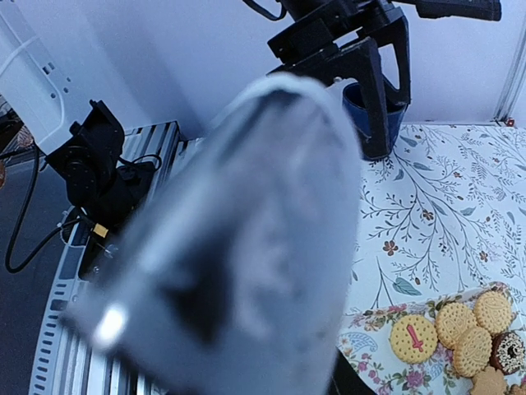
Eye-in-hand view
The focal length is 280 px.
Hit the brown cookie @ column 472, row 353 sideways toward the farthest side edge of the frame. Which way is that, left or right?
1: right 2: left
2: left
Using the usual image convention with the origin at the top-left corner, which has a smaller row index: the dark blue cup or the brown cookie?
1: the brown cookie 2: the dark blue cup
2: the dark blue cup
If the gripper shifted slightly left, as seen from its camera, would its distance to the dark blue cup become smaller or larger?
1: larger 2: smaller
1: larger
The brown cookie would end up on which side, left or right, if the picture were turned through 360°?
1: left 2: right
2: right
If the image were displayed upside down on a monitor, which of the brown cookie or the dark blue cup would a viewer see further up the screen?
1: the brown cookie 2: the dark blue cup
1: the brown cookie
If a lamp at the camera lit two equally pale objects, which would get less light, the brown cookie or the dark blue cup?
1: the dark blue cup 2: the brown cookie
1: the dark blue cup
